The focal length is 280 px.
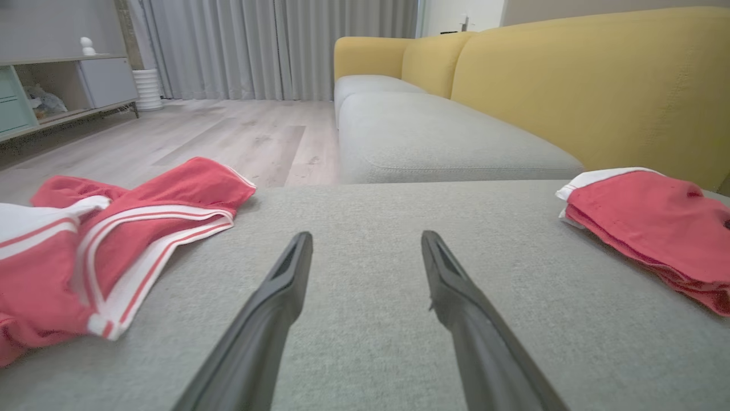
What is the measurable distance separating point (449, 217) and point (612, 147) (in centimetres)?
61.0

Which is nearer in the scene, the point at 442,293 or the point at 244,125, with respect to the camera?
the point at 442,293

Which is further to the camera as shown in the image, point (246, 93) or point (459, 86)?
point (246, 93)

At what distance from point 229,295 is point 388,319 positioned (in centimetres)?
11.5

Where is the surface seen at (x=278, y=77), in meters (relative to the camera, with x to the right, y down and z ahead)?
(-1.021, -1.649, 3.248)

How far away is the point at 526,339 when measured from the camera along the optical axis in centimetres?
17.6

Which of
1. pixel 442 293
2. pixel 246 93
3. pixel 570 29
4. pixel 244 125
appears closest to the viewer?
pixel 442 293

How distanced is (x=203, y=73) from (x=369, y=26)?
77.03 inches

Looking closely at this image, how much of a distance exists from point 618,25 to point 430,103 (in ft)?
2.019

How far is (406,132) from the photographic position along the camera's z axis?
28.10 inches

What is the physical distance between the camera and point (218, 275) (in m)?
0.220

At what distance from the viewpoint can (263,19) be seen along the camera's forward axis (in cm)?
295.9

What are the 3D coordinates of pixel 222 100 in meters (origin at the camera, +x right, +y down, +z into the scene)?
(-1.658, -1.371, 3.198)

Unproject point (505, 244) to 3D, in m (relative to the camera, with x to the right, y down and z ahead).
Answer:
(0.130, 0.024, 0.258)

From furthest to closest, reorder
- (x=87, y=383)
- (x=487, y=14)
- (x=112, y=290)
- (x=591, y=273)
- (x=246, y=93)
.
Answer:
(x=246, y=93), (x=487, y=14), (x=591, y=273), (x=112, y=290), (x=87, y=383)

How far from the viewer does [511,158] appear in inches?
24.35

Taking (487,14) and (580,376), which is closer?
(580,376)

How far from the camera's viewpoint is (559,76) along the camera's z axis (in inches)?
30.97

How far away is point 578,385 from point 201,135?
2.306 metres

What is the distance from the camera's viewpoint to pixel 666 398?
0.146 metres

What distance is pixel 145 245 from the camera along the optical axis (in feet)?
0.729

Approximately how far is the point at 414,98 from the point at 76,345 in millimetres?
1296

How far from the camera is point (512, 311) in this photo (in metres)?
0.193
